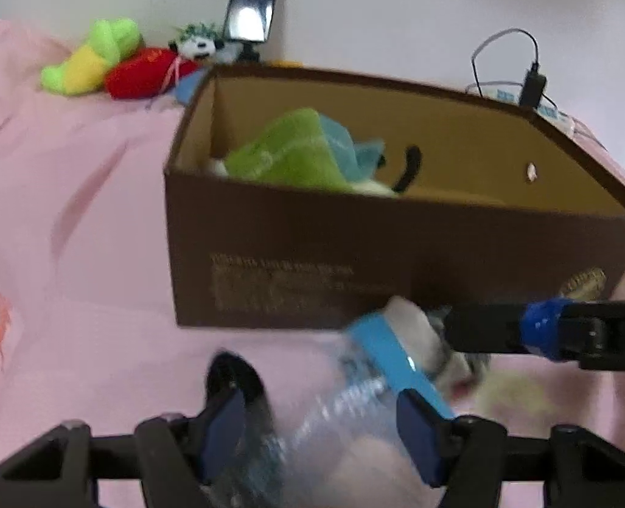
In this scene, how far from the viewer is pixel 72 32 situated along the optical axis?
648 millimetres

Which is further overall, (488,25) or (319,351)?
(488,25)

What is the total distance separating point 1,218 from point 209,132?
212mm

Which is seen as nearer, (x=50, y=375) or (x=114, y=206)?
(x=50, y=375)

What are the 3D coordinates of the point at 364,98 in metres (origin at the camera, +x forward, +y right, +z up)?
(0.389, 0.046, 0.139)

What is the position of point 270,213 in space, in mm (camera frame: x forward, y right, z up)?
(213, -20, 19)

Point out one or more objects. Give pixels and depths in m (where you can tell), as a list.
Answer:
- clear plastic bag (331, 417)
- pink sheet (69, 224): 0.352 m
- red plush (143, 74): 0.566 m
- blue strip (396, 359): 0.220 m
- small panda (198, 43): 0.608 m
- brown box (405, 260): 0.237 m

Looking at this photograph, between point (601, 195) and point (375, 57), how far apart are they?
53.2 centimetres

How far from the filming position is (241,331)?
26.9cm

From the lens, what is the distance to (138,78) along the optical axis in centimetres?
56.3

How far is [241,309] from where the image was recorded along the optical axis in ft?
0.848

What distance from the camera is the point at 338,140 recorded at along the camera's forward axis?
0.943 feet

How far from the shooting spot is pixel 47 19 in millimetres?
623

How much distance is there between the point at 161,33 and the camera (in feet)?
2.221

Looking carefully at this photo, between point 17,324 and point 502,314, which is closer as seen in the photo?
point 502,314

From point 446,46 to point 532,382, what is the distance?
650mm

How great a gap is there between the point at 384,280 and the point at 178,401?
128 mm

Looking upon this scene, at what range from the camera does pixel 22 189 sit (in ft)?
1.240
